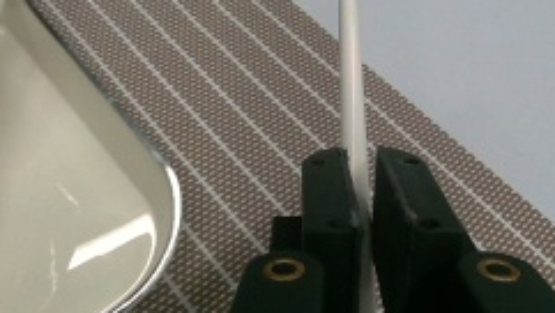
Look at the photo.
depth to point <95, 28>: 0.193 m
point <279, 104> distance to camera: 0.176 m
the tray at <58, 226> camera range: 0.147 m
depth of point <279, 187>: 0.158 m
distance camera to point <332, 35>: 0.195 m
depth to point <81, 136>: 0.163 m
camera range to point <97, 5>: 0.199 m
